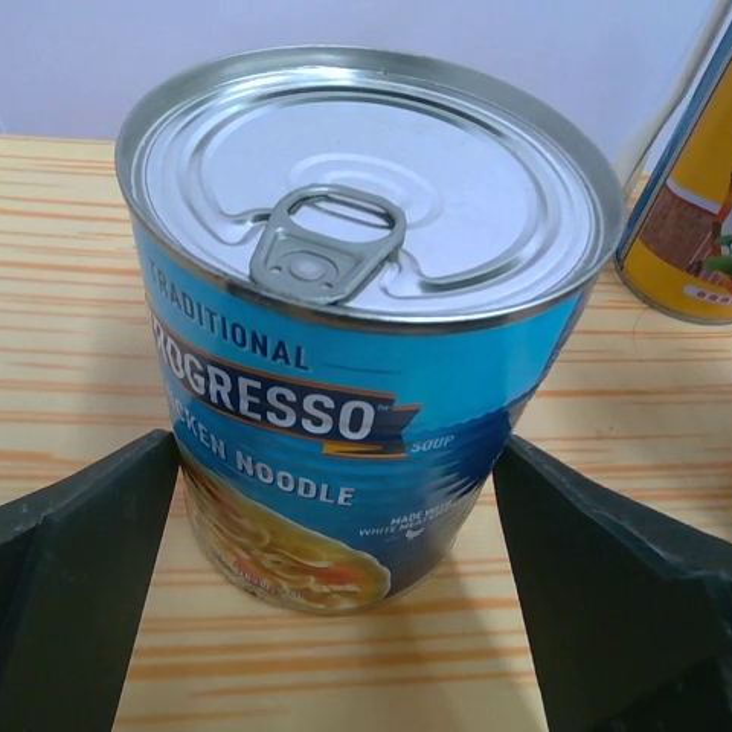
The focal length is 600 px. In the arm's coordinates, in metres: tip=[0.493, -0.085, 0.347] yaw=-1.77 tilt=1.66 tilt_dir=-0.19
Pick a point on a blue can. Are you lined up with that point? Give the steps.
Blue can: pixel (378, 232)
Going straight down, the gripper lands at: (329, 449)
Gap right in the picture ≈ -0.002 m
Gap up in the picture ≈ -0.015 m, after correcting for the viewing angle (in raw pixels, the point is above the landing spot)
Picture right, in the arm's axes = (cos(yaw), sin(yaw)) = (cos(-1.77), sin(-1.77)) = (-0.198, -0.980)
Picture up, in the arm's axes = (-sin(yaw), cos(yaw)) = (0.980, -0.198)
Move = gap right × picture right + gap up × picture up = -0.002 × (-0.198, -0.980) + (-0.015) × (0.980, -0.198) = (-0.014, 0.005) m
Goal = tip + move = (0.493, -0.085) + (-0.014, 0.005) = (0.479, -0.080) m
Distance to move = √((-0.014)² + 0.005²) = 0.015 m
Lined up (within 0.02 m)? 0.015 < 0.02, so yes
